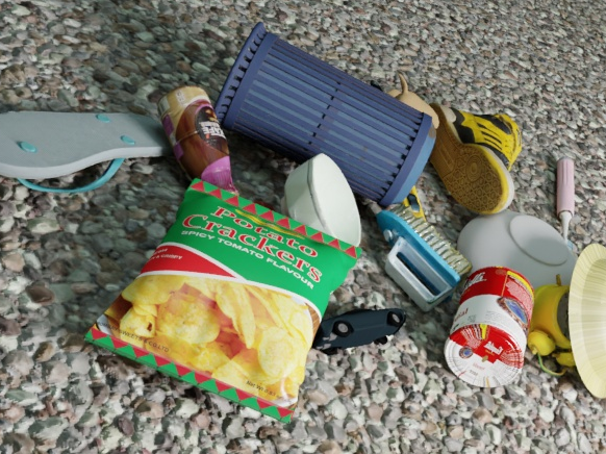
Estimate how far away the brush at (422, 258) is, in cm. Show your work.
Opposite edges: (375, 216), (452, 293)
Real size across the line of sight ≈ 12.9 cm
Apparent size = √((452 − 375)² + (293 − 216)²) = 109 px
Focal length ≈ 960 px
Distance from the camera = focal length × real size / apparent size = 960 × 12.9 / 109 = 113.6 cm
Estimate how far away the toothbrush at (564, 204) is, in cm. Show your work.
Opposite edges: (565, 157), (565, 241)
Real size across the line of sight ≈ 12.5 cm
Apparent size = 241 − 157 = 84 px
Distance from the camera = focal length × real size / apparent size = 960 × 12.5 / 84 = 142.9 cm
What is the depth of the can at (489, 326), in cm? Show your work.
Opposite edges: (498, 266), (479, 386)
Real size across the line of sight ≈ 13.8 cm
Apparent size = √((498 − 479)² + (386 − 266)²) = 121 px
Distance from the camera = focal length × real size / apparent size = 960 × 13.8 / 121 = 109.5 cm
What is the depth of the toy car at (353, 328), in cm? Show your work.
Opposite edges: (314, 337), (405, 320)
Real size across the line of sight ≈ 9.8 cm
Apparent size = √((405 − 314)² + (337 − 320)²) = 93 px
Distance from the camera = focal length × real size / apparent size = 960 × 9.8 / 93 = 101.2 cm
